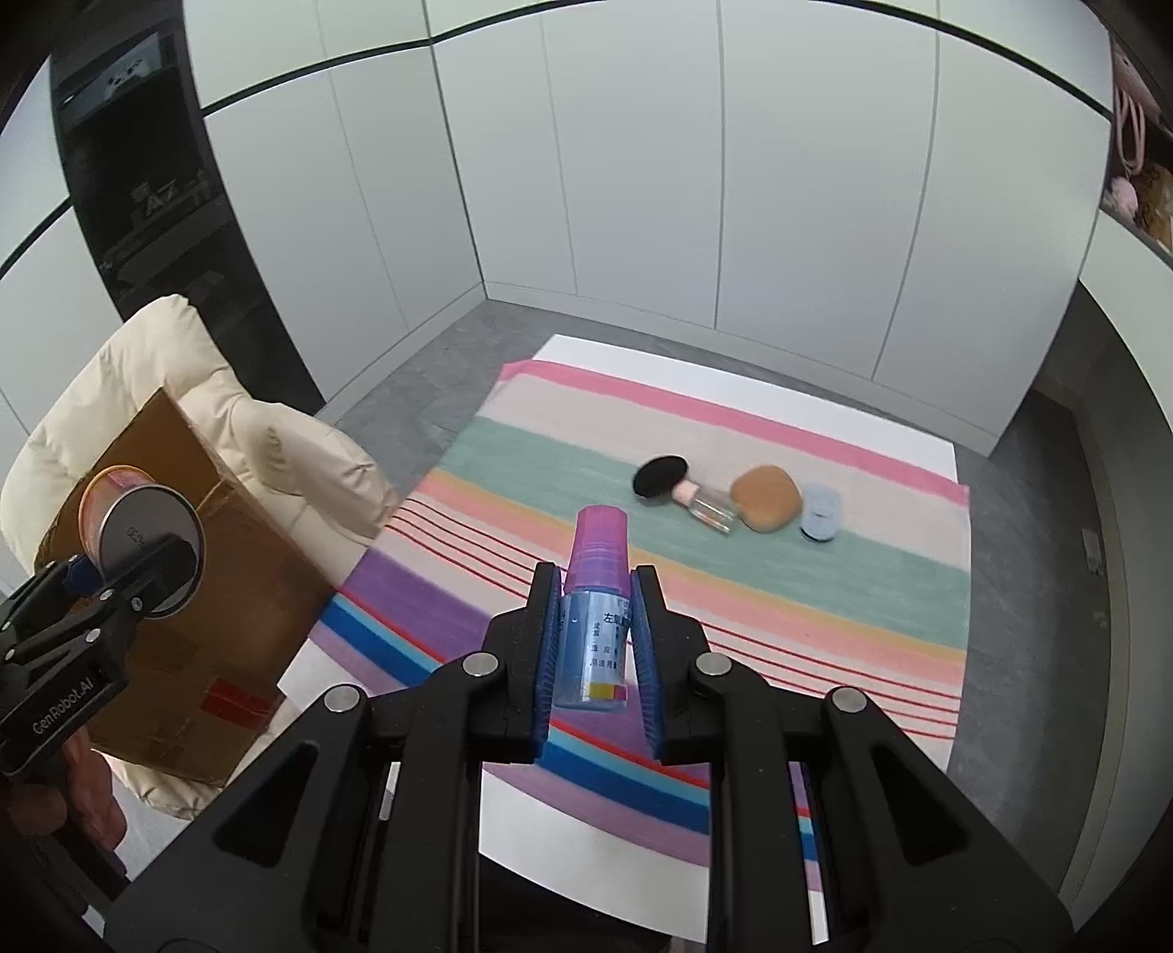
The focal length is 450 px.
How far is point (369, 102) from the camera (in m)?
0.86
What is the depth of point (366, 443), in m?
1.18
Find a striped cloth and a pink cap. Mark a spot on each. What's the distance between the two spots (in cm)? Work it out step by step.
Striped cloth: at (869, 607), depth: about 31.1 cm
Pink cap: at (600, 531), depth: about 12.3 cm
Gap across the image: about 25.6 cm
Depth gap = 31.1 - 12.3 = 18.8 cm
Straight-line distance = sqrt(gap across the image^2 + depth gap^2) = sqrt(25.6^2 + 18.8^2) = 31.8 cm
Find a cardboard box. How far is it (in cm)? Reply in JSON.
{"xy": [275, 597], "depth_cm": 31.4}
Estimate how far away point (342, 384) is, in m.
1.23
